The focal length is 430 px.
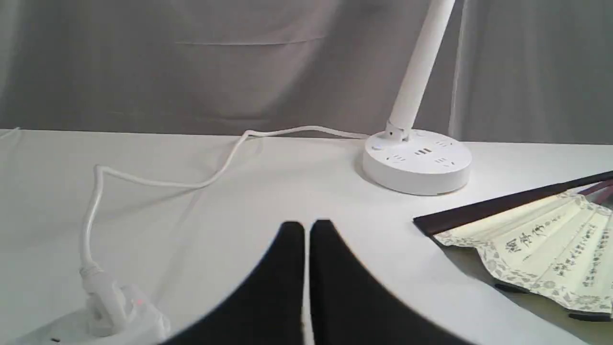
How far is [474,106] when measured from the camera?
1405 mm

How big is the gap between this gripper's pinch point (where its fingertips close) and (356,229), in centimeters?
37.2

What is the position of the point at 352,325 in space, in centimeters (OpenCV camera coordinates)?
(0.8, 2.7, 6.6)

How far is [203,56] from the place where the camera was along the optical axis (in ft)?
4.62

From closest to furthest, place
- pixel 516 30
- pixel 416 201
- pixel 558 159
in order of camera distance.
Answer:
1. pixel 416 201
2. pixel 558 159
3. pixel 516 30

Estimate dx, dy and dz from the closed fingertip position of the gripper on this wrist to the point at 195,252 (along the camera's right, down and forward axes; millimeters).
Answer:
(-110, 78, 320)

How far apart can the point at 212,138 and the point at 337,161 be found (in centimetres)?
21.3

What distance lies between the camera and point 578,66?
1.34 m

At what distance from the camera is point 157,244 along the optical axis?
45.2 cm

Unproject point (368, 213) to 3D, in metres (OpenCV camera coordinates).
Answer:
(0.079, 0.078, 0.511)

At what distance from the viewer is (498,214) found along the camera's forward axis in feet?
1.62

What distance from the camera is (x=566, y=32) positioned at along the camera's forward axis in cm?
130.6

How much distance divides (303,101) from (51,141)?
0.86 m

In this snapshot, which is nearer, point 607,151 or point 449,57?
point 607,151

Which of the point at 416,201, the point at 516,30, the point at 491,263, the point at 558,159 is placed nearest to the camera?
the point at 491,263

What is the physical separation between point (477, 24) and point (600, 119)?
51.0 cm

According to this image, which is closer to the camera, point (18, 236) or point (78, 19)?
point (18, 236)

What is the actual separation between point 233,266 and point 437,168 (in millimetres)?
283

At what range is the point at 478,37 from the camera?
4.361 feet

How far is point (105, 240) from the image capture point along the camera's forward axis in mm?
457

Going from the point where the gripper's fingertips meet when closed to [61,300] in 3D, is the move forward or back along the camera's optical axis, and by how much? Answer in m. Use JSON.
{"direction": "forward", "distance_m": 0.257}

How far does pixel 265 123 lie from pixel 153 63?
0.41m

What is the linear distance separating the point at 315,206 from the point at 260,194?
0.244 feet

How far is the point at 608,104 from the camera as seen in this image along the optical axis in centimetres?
136.8

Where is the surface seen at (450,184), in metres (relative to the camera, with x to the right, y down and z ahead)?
(0.189, 0.047, 0.549)

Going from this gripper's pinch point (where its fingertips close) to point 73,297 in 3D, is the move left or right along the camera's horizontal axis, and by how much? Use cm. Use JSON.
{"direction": "left", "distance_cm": 20.2}

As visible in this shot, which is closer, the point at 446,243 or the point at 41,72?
the point at 446,243
